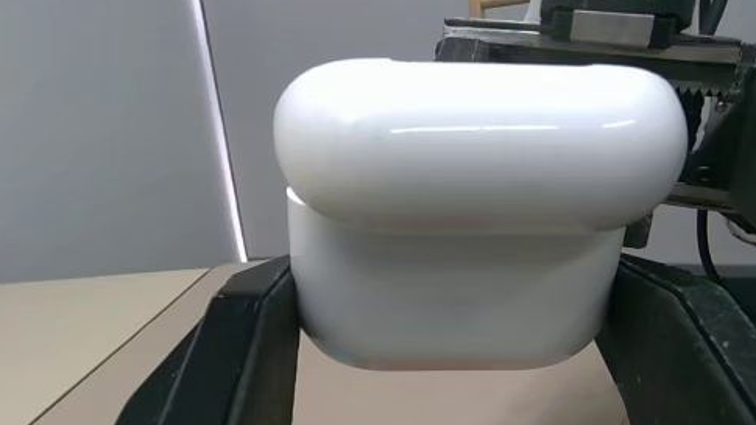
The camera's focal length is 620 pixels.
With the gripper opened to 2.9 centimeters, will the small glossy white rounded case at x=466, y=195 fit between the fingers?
nope
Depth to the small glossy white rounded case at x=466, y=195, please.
The camera is 7.4 centimeters from the small glossy white rounded case at x=466, y=195.
